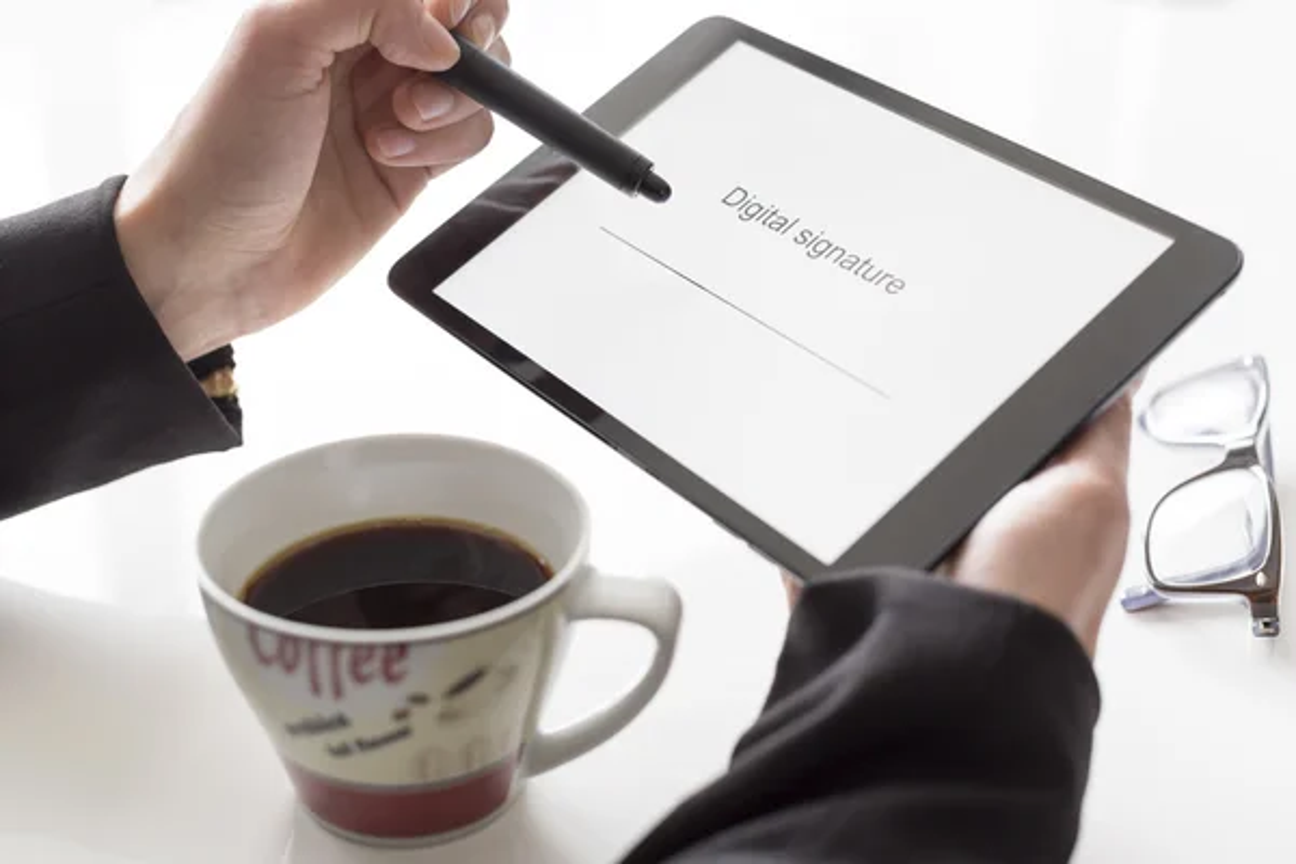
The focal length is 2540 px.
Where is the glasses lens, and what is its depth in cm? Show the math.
Location: (1210, 530)
Endpoints: (1152, 571), (1266, 491)
Size in pixels = √((1266 − 1152)² + (571 − 491)²) = 139 px
Real size ≈ 4.7 cm
Distance = focal length × real size / size in pixels = 2540 × 4.7 / 139 = 85.9 cm
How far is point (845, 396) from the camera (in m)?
0.79
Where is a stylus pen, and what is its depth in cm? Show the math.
Location: (551, 122)
Endpoints: (456, 63), (668, 197)
Size in pixels = √((668 − 456)² + (197 − 63)²) = 251 px
Real size ≈ 8.3 cm
Distance = focal length × real size / size in pixels = 2540 × 8.3 / 251 = 84.0 cm
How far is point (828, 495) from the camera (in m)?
0.76
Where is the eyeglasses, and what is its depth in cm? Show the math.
Location: (1219, 497)
Endpoints: (1219, 366), (1251, 631)
Size in pixels = √((1251 − 1219)² + (631 − 366)²) = 267 px
Real size ≈ 9.0 cm
Distance = focal length × real size / size in pixels = 2540 × 9.0 / 267 = 85.6 cm
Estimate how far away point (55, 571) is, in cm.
83.4
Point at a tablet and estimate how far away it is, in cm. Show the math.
Location: (813, 299)
Endpoints: (405, 260), (1169, 338)
Size in pixels = √((1169 − 405)² + (338 − 260)²) = 768 px
Real size ≈ 24.8 cm
Distance = focal length × real size / size in pixels = 2540 × 24.8 / 768 = 82.0 cm
